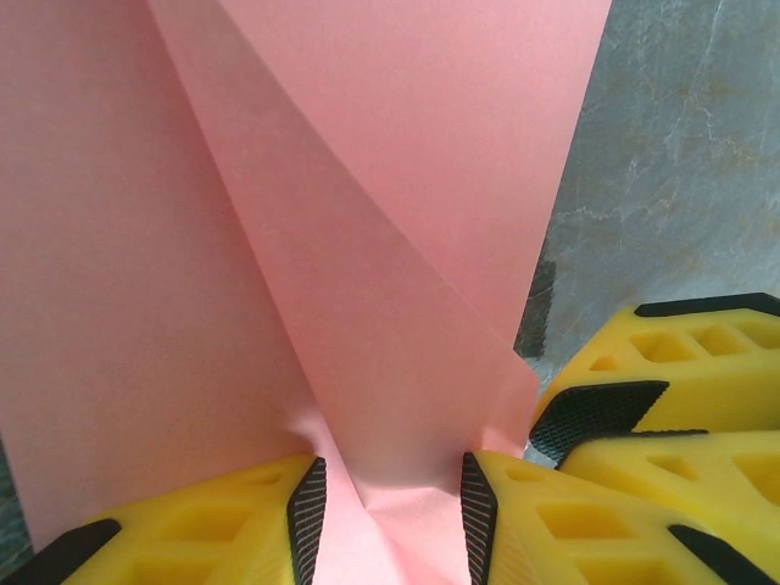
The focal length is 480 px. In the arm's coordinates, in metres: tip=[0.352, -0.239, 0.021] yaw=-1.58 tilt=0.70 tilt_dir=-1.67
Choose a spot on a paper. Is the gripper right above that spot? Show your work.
Paper: at (367, 183)
Spot straight below the gripper: (372, 454)
Offset right in the image ≈ 0.005 m
Offset up in the image ≈ 0.054 m
Image right, in the arm's axes = (cos(yaw), sin(yaw)) = (cos(-1.58), sin(-1.58)) = (-0.009, -1.000)
Image up, in the arm's axes = (-sin(yaw), cos(yaw)) = (1.000, -0.009)
Move = offset right × image right + offset up × image up = 0.005 × (-0.009, -1.000) + 0.054 × (1.000, -0.009) = (0.054, -0.005) m
Target = tip + move = (0.352, -0.239) + (0.054, -0.005) = (0.406, -0.244) m
Distance to move = √(0.054² + (-0.005)²) = 0.054 m
Lined up (within 0.02 m)? 0.054 ≥ 0.02, so no
